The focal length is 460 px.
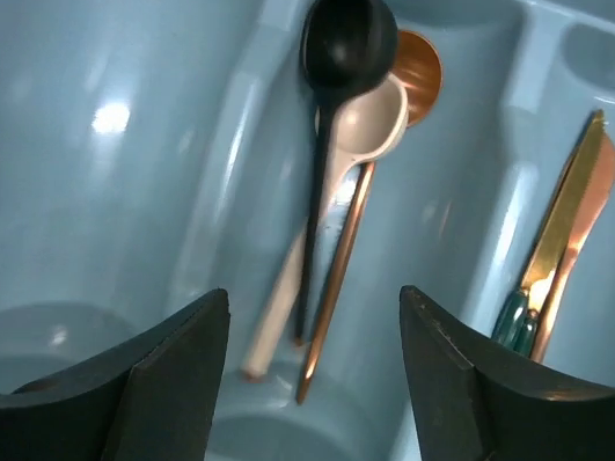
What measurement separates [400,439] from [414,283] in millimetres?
77

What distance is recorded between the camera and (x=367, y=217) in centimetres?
25.3

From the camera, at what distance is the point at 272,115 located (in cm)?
20.8

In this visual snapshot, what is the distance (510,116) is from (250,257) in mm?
141

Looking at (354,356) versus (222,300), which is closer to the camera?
(222,300)

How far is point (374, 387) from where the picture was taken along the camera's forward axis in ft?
0.81

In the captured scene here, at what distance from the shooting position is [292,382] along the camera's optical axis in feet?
0.84

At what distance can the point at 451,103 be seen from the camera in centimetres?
24.2

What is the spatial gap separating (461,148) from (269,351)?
14.7cm

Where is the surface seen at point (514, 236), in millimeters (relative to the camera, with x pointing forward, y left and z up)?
(188, -87, -3)

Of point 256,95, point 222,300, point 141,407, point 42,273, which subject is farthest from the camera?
point 42,273

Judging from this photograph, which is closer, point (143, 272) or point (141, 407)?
point (141, 407)

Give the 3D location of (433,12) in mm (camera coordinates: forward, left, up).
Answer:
(230, -64, 111)

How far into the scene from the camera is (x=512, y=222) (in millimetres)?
187

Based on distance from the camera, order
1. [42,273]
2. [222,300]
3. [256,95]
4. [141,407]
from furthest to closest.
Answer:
[42,273]
[256,95]
[222,300]
[141,407]

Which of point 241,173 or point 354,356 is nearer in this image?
point 241,173

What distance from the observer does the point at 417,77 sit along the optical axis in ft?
0.75

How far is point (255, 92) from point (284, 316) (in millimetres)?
120

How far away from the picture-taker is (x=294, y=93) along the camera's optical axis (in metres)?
0.22

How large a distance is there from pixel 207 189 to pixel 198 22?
113 mm

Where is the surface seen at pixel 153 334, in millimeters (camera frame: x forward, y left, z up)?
(104, 35, -23)

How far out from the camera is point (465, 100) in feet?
0.78

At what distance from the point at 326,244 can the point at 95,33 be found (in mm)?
159
